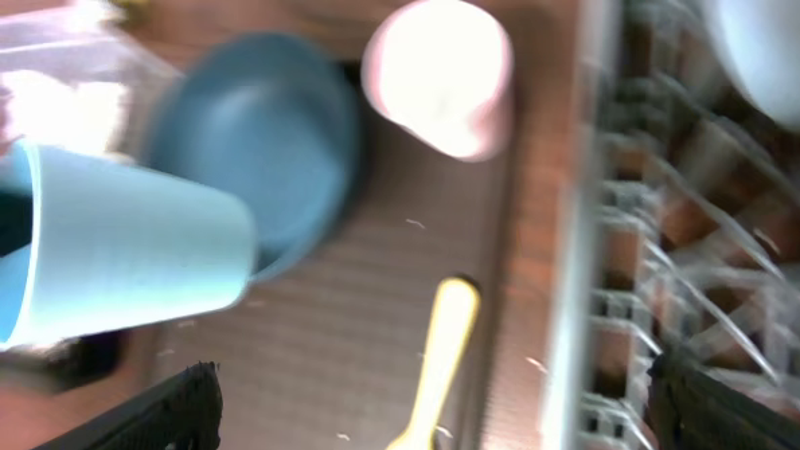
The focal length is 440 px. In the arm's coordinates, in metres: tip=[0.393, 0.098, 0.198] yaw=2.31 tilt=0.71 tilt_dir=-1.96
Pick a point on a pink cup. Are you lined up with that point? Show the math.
Pink cup: at (437, 62)
Spot straight below the gripper: (533, 353)
Gap right in the image: about -0.044 m
Gap up in the image: about 0.176 m
Image right, in the arm's axes = (cos(yaw), sin(yaw)) = (cos(2.31), sin(2.31)) = (-0.674, 0.739)
Image up, in the arm's axes = (-sin(yaw), cos(yaw)) = (-0.739, -0.674)
Move = gap right * image right + gap up * image up = -0.044 * (-0.674, 0.739) + 0.176 * (-0.739, -0.674) = (-0.100, -0.151) m
Target = tip + move = (0.393, 0.098) + (-0.100, -0.151) = (0.293, -0.053) m
Distance to move = sqrt((-0.100)^2 + (-0.151)^2) = 0.181 m
Lined up (within 0.02 m)? 0.181 >= 0.02, so no
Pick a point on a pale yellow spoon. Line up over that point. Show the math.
Pale yellow spoon: at (417, 441)
Spot straight below the gripper: (533, 353)
Gap right in the image: about -0.077 m
Gap up in the image: about -0.059 m
Image right, in the arm's axes = (cos(yaw), sin(yaw)) = (cos(2.31), sin(2.31)) = (-0.674, 0.739)
Image up, in the arm's axes = (-sin(yaw), cos(yaw)) = (-0.739, -0.674)
Move = gap right * image right + gap up * image up = -0.077 * (-0.674, 0.739) + (-0.059) * (-0.739, -0.674) = (0.095, -0.017) m
Target = tip + move = (0.393, 0.098) + (0.095, -0.017) = (0.488, 0.081) m
Distance to move = sqrt(0.095^2 + (-0.017)^2) = 0.097 m
Lined up to begin with (within 0.02 m)? 0.097 >= 0.02, so no
